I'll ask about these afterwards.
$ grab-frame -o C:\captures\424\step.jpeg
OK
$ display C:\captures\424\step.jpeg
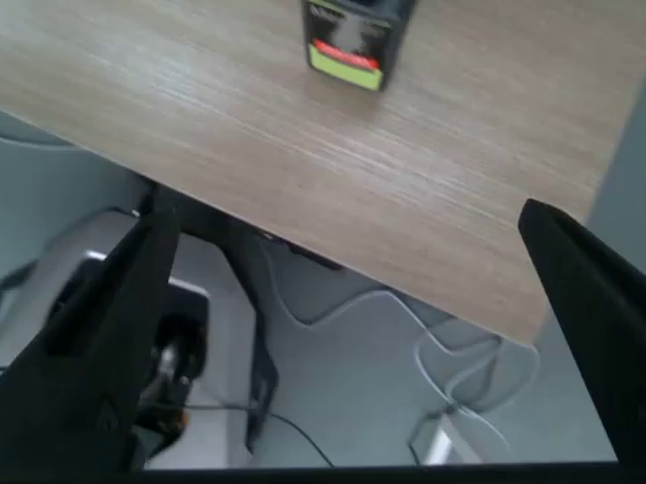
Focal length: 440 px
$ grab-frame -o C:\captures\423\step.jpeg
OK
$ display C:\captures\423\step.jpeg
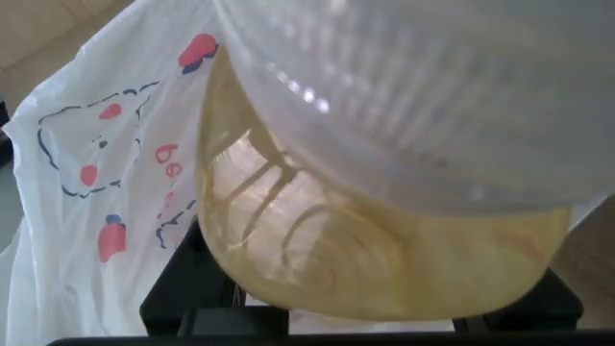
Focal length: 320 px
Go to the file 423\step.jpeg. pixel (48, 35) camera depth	42 centimeters.
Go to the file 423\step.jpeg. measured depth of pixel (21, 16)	40 centimeters.
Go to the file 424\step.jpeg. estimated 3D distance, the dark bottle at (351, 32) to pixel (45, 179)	103 centimeters.
